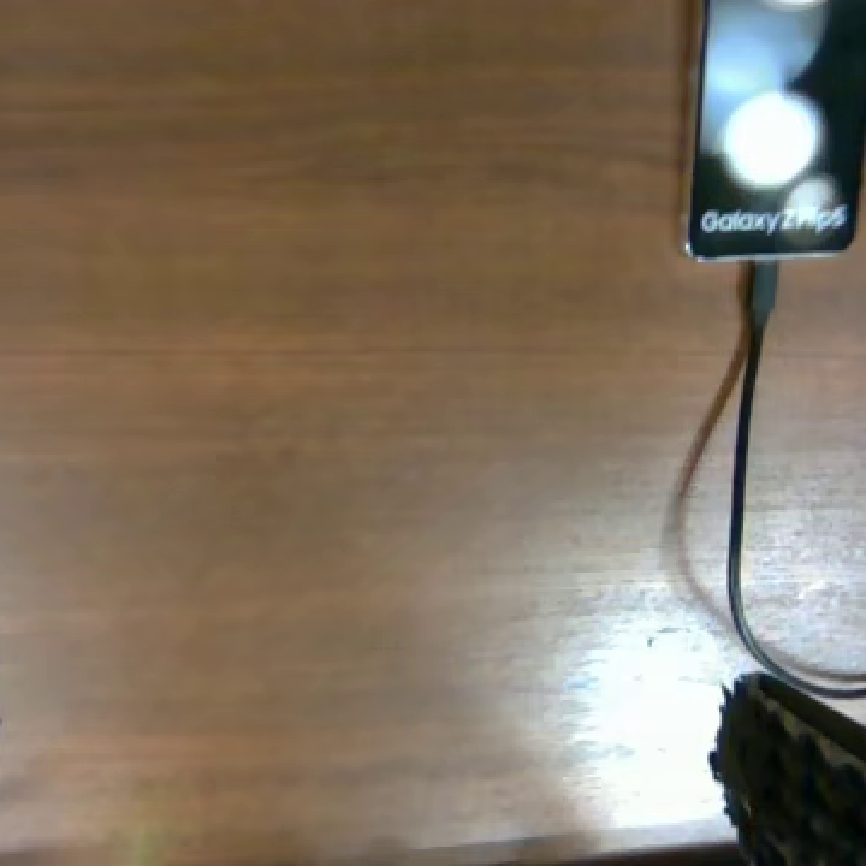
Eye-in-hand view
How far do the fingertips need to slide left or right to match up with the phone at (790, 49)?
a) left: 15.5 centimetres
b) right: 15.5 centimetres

b) right: 15.5 centimetres

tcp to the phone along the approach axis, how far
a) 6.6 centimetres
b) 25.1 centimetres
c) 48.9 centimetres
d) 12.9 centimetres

b) 25.1 centimetres

